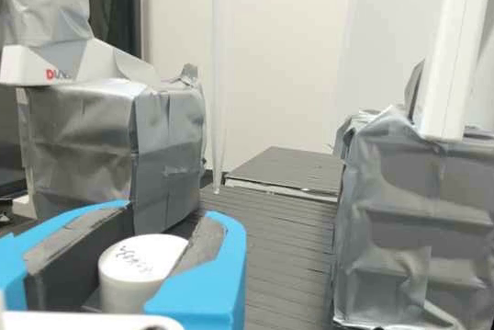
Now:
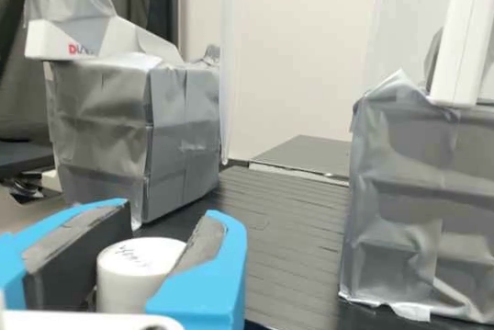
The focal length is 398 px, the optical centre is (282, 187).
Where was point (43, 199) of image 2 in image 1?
[13, 224]
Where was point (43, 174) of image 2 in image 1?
[14, 200]
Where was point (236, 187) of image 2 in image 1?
[215, 206]
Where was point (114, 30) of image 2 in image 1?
[91, 53]
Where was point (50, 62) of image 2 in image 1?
[26, 88]
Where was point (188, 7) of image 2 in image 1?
[151, 15]
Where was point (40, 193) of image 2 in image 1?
[6, 217]
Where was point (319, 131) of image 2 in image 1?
[288, 140]
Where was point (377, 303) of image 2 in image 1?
[372, 327]
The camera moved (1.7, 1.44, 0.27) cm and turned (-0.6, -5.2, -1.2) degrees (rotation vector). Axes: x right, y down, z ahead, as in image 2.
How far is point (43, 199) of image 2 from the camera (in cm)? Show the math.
Match in image 1: (13, 224)
Lens distortion: too large to triangulate
Depth ≈ 39.2 cm
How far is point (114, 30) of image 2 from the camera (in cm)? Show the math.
Match in image 1: (91, 53)
Lens distortion: small
Without the rotation = (91, 53) rotated by (0.6, 5.2, 1.2) degrees = (136, 50)
Parallax in x = 136 − 114 = 22 px
Pixels from centre = 136 − 282 = -146 px
Depth = (focal length × move right − pixels from centre × move ahead) / parallax = (398 × 1.7 − (-146) × 0.27) / 22 = (676.6 − (-39.42)) / 22 = 716.02 / 22 = 32.5 cm
